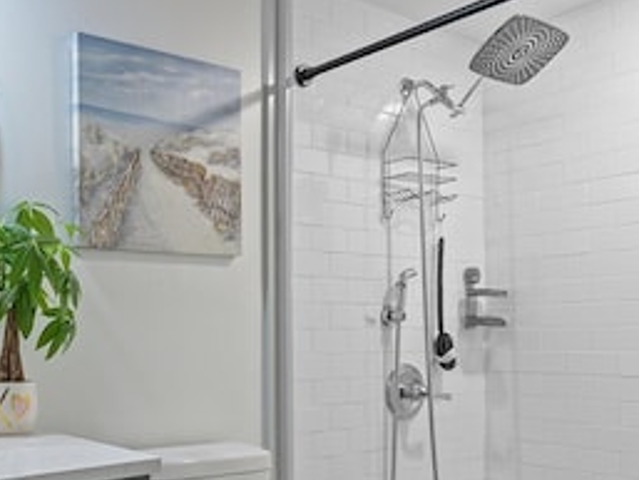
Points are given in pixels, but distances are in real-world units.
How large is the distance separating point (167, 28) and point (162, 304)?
2.64 ft

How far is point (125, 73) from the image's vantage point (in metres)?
1.96

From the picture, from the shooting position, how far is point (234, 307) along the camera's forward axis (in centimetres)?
219

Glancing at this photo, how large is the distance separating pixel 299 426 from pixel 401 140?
3.62 ft

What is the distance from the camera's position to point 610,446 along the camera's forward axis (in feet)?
8.86

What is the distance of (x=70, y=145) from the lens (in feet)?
5.99

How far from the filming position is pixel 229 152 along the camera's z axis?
2.22 meters

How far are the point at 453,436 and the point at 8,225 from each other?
1.88 metres

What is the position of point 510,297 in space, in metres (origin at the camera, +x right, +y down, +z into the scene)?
(0.69, 0.24, 2.99)

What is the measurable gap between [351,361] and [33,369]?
1.11 meters

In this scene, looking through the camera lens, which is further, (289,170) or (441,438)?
(441,438)

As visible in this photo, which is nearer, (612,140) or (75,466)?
(75,466)

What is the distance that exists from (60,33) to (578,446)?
2219mm

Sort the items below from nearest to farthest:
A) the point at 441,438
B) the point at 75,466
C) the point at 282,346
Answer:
the point at 75,466, the point at 282,346, the point at 441,438

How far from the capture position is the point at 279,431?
2.22 metres

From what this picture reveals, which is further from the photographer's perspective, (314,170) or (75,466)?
(314,170)

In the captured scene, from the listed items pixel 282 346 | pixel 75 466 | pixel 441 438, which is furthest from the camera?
pixel 441 438

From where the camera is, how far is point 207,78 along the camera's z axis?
2191mm

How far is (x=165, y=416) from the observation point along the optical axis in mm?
1957

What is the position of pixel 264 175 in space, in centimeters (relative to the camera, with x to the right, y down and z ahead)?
(-19, -20, 233)

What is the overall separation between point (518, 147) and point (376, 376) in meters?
1.10

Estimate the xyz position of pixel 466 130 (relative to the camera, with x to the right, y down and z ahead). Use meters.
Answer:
(0.52, -0.40, 3.07)

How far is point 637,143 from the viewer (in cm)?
278
